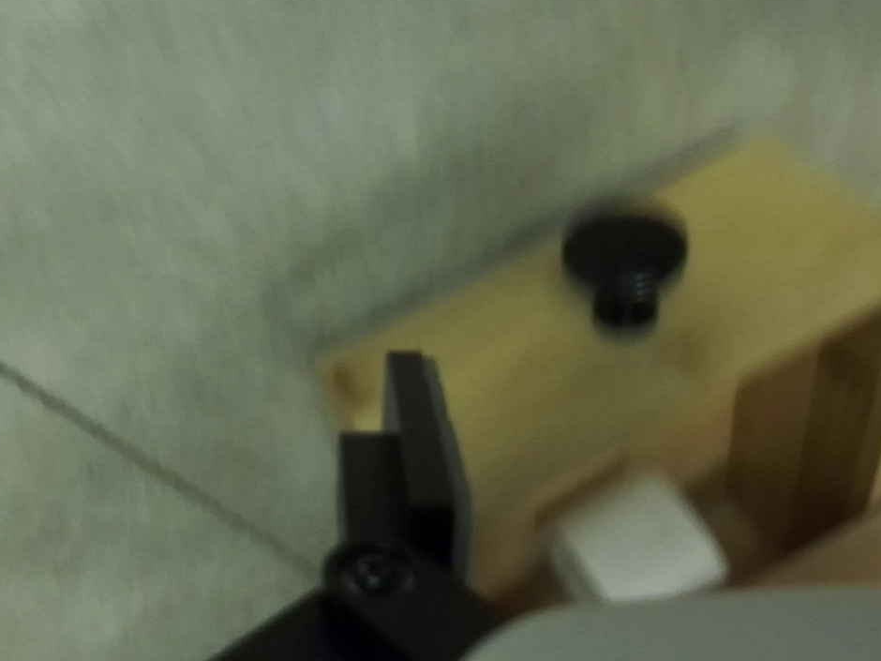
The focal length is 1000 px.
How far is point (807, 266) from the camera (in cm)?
26.3
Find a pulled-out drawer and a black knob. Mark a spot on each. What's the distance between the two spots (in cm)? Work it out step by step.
Pulled-out drawer: pixel (507, 350), depth ≈ 26.9 cm
Black knob: pixel (627, 250), depth ≈ 24.9 cm
Difference in the image plane ≈ 3.5 cm
Depth difference = 26.9 − 24.9 = 2.0 cm
Distance = √(difference in the image plane² + depth difference²) = √(3.5² + 2.0²) = 4.0 cm
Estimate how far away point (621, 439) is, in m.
0.242
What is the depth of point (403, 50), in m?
0.243
